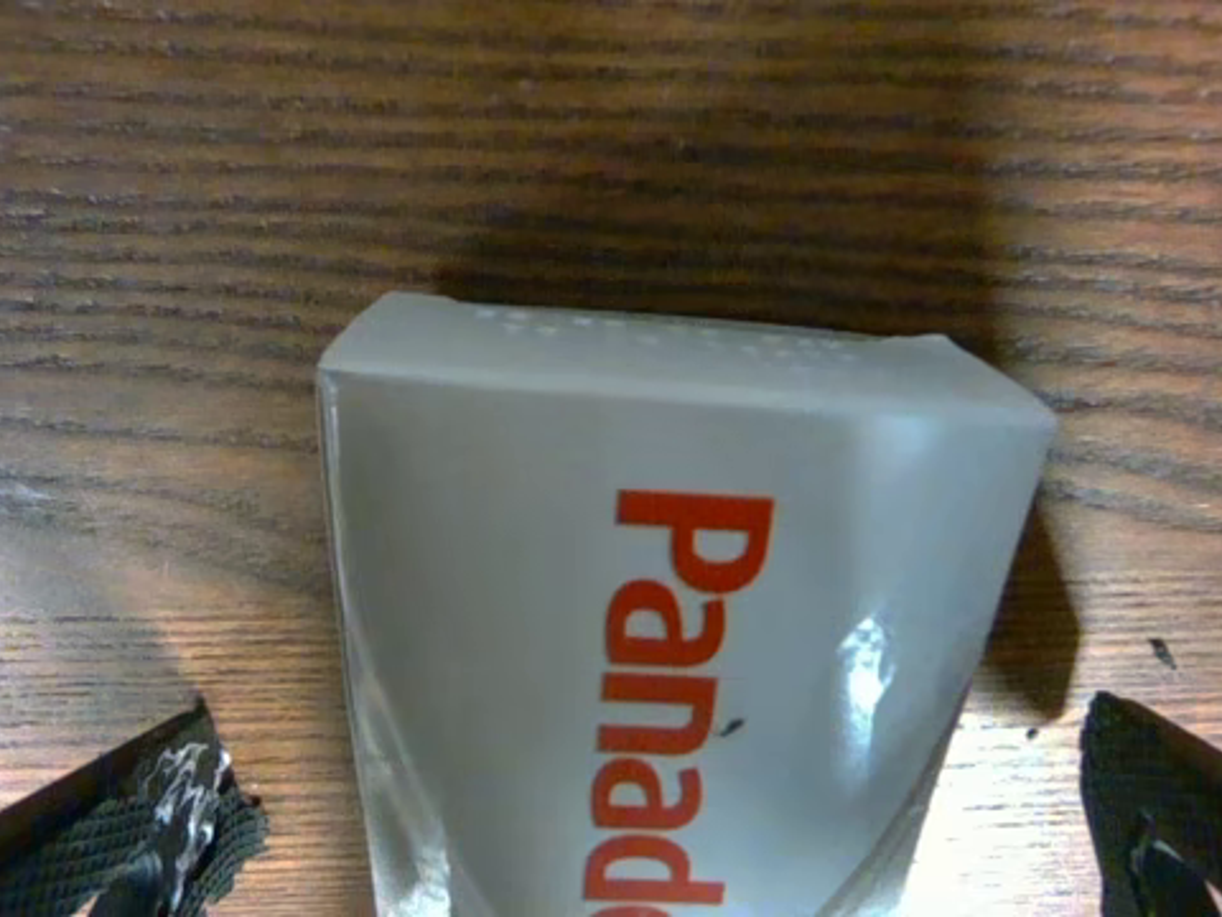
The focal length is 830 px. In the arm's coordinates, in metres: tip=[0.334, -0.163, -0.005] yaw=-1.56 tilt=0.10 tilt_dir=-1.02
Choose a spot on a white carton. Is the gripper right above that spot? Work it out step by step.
White carton: pixel (681, 513)
Spot straight below the gripper: (613, 729)
Error right in the image ≈ 0.002 m
Error up in the image ≈ 0.042 m
Image right, in the arm's axes = (cos(yaw), sin(yaw)) = (cos(-1.56), sin(-1.56)) = (0.011, -1.000)
Image up, in the arm's axes = (-sin(yaw), cos(yaw)) = (1.000, 0.011)
Move = error right × image right + error up × image up = 0.002 × (0.011, -1.000) + 0.042 × (1.000, 0.011) = (0.042, -0.002) m
Target = tip + move = (0.334, -0.163) + (0.042, -0.002) = (0.376, -0.165) m
Distance to move = √(0.042² + (-0.002)²) = 0.042 m
Lined up (within 0.02 m)? 0.042 ≥ 0.02, so no
